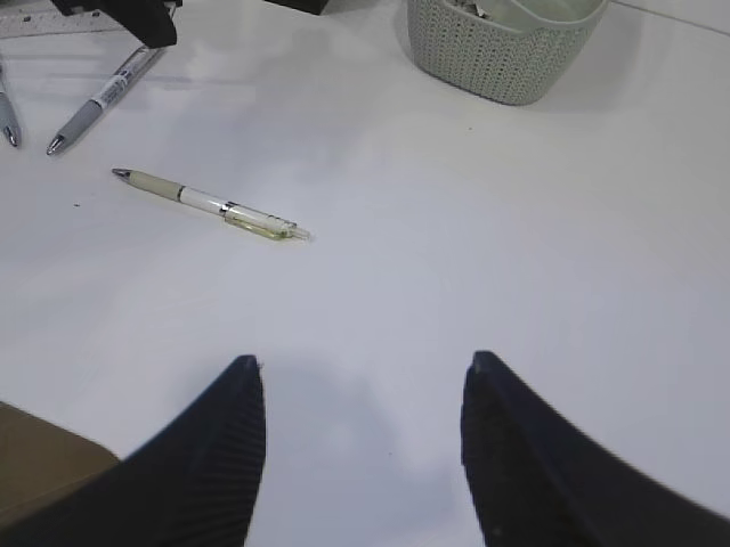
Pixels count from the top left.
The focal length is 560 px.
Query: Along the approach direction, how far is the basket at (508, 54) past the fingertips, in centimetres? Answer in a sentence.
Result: Moving straight along its axis, the tool tip reaches the level of the basket at (508, 54) after 35.2 cm.
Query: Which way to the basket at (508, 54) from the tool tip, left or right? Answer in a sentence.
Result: To bring the tool in line with the basket at (508, 54), nudge it right.
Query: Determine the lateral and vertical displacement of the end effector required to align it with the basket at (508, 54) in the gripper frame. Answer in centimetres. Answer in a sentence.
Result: To line the gripper up with the basket at (508, 54) in its own frame, it should move 11.9 cm to the right and 3.3 cm up.
